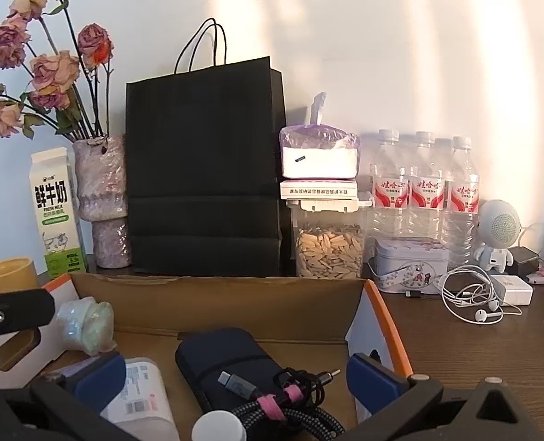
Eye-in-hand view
1. Find the distance between the white bottle seen at (220, 432) and the camera.
Maybe 15.3cm.
2. Find the distance between the spot at (392, 436) and the camera.
Maybe 5.8cm.
3. Find the distance between the spot at (441, 405) and the camera.
Maybe 7.3cm.
4. Find the distance between the spot at (383, 356) and the camera.
Maybe 20.8cm.
5. Find the distance between the spot at (203, 287) and the camera.
Maybe 32.2cm.
6. Find the distance between the spot at (79, 216) and the camera.
Maybe 54.6cm.
